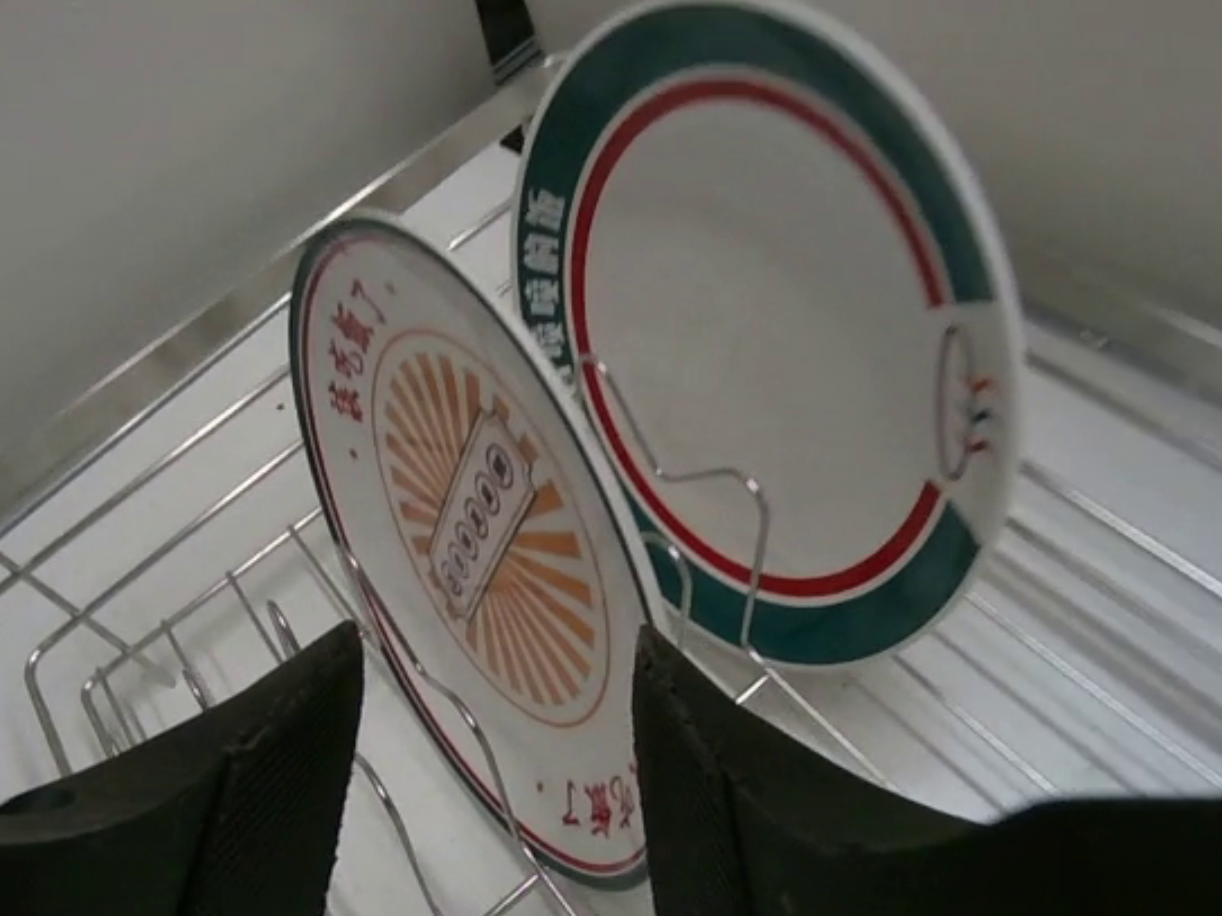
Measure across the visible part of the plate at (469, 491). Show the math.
Real span ≈ 16.5 cm
Opposite edges: (349, 219), (636, 879)
Apparent span = √((636 - 349)² + (879 - 219)²) = 720 px
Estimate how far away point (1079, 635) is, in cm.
26.7
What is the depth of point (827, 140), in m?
0.183
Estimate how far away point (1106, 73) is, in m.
0.287
